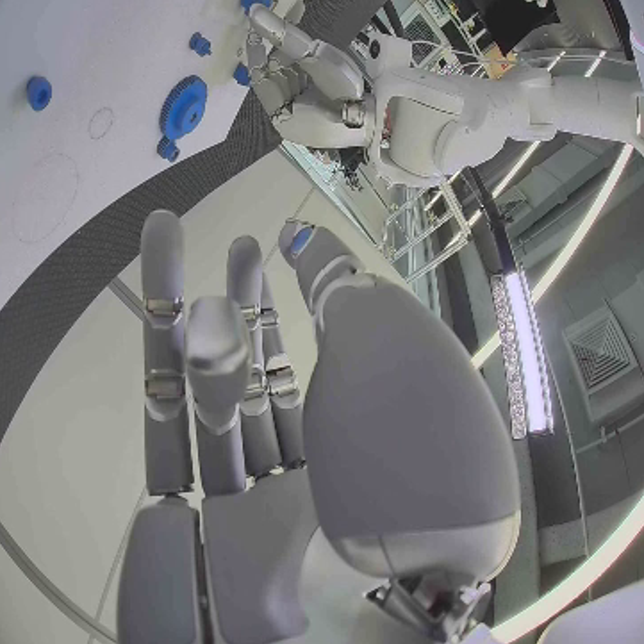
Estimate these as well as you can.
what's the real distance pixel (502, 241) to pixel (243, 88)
73.7 centimeters
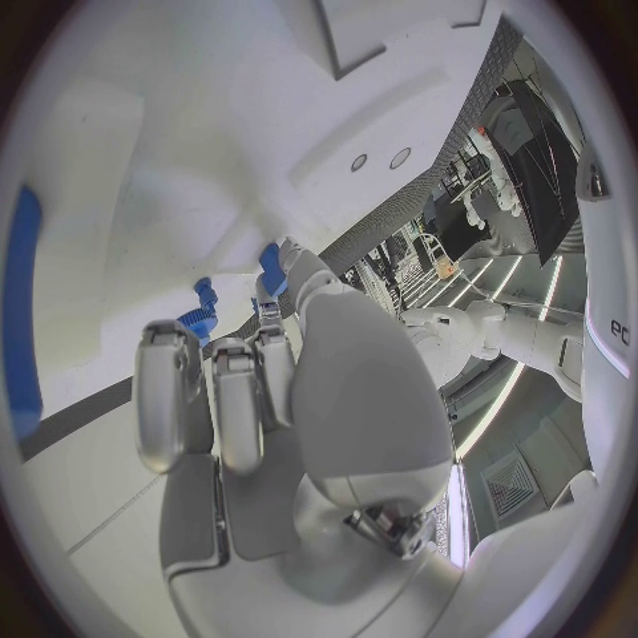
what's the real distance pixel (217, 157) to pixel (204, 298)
8.8 centimeters
